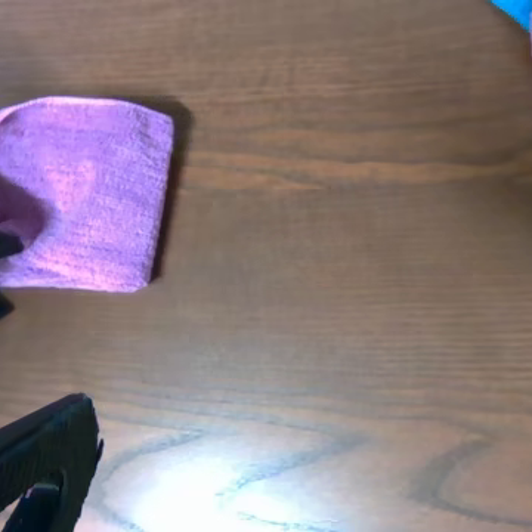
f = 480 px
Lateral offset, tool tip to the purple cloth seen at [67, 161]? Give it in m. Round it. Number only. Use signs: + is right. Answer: -0.20
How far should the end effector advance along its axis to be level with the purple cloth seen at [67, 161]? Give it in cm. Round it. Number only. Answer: 29
